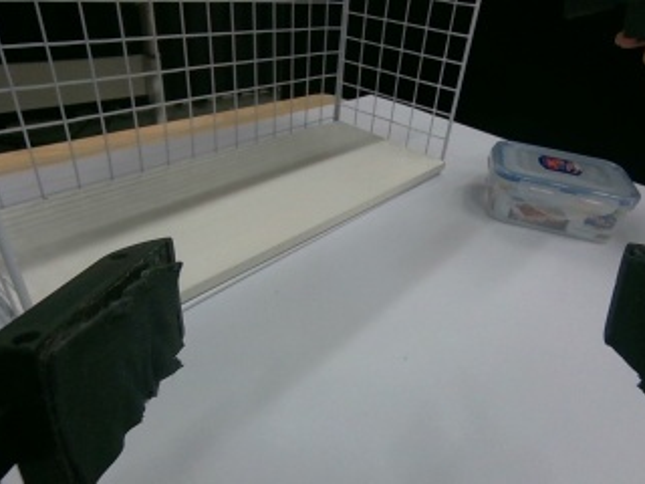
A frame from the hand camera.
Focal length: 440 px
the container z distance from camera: 37.2 cm
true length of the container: 12.4 cm
